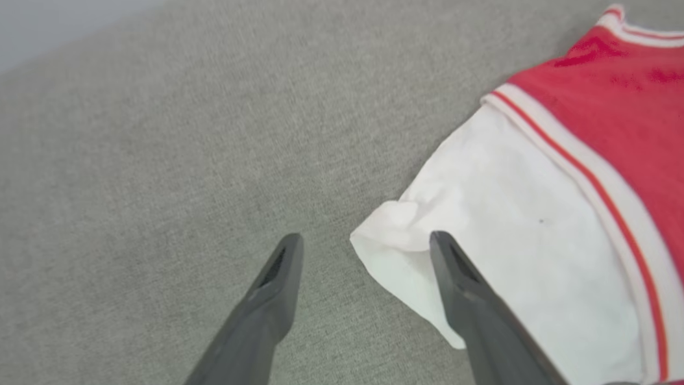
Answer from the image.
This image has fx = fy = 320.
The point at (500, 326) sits 6.4 centimeters from the camera.
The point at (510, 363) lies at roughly 5.8 centimeters from the camera.
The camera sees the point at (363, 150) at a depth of 18.3 centimeters.
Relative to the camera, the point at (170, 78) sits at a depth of 20.5 centimeters.
